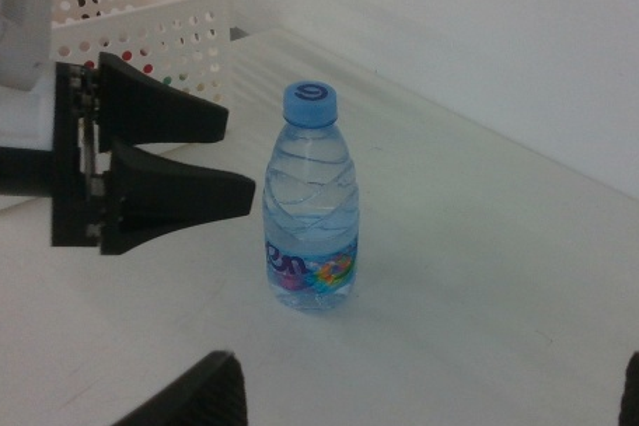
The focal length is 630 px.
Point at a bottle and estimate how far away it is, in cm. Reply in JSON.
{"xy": [311, 205], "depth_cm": 39.6}
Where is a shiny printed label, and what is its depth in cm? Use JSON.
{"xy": [317, 273], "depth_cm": 42.7}
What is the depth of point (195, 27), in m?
0.55
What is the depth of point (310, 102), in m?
0.36
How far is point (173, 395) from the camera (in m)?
0.10
